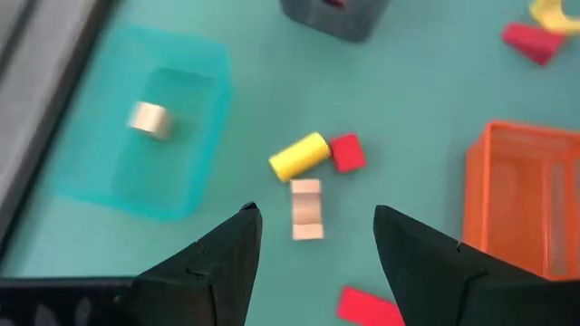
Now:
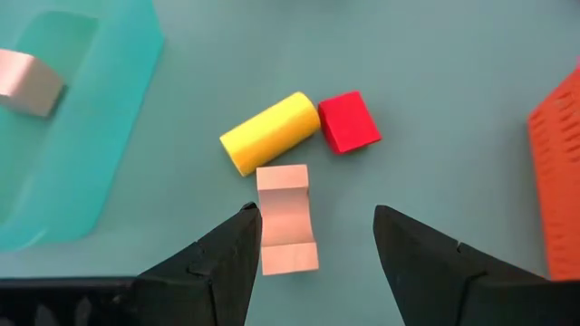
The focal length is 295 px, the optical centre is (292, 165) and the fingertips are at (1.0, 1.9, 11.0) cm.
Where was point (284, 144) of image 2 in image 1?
[307, 165]
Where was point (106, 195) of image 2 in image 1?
[200, 190]
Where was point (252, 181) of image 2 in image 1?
[286, 187]
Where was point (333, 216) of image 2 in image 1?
[335, 209]
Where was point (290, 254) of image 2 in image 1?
[307, 229]
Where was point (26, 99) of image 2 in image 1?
[158, 132]
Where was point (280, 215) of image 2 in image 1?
[302, 208]
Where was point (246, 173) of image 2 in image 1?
[283, 182]
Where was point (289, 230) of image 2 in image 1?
[307, 216]
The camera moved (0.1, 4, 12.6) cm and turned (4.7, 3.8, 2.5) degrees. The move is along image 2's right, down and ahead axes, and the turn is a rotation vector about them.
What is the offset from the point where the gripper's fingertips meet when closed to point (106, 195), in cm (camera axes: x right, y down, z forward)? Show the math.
Match in image 1: (200, 190)
Lens distortion: small
Corrected for the turn = (200, 190) rotated by (-4.7, -3.8, -2.5) degrees = (179, 220)
Shift in x = 179 - 106 = 73 px
Pixels from centre = 179 - 292 = -113 px
Depth = (focal length × move right - pixels from centre × move ahead) / shift = (295 × 0.1 - (-113) × 12.6) / 73 = (29.5 - (-1423.8)) / 73 = 1453.3 / 73 = 19.9 cm
Right of the camera ≈ -12.7 cm
Down from the camera ≈ 2.0 cm
Offset = (right, down, depth) - fingertips = (-12.7, 2.0, 19.9) - (1.0, 1.9, 11.0) = (-13.7, 0.1, 8.9) cm
Between the fingers? no
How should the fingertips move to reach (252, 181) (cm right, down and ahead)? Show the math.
Match in image 1: (286, 187)
Lens distortion: small
Corrected for the turn = (286, 187) rotated by (-4.7, -3.8, -2.5) degrees = (268, 212)
Shift in y = 212 - 181 = 31 px
Pixels from centre = 212 - 165 = 47 px
Depth = (focal length × move down - pixels from centre × move ahead) / shift = (295 × 4 - 47 × 12.6) / 31 = (1180 - 592.2) / 31 = 587.8 / 31 = 19.0 cm
Right of the camera = (x - centre x) × depth / focal length = (252 - 292) × 19.0 / 295 = -2.6 cm
Down from the camera = (y - centre y) × depth / focal length = (181 - 165) × 19.0 / 295 = 1.0 cm
Offset = (right, down, depth) - fingertips = (-2.6, 1.0, 19.0) - (1.0, 1.9, 11.0) = (-3.6, -0.9, 8.0) cm
Between the fingers? no
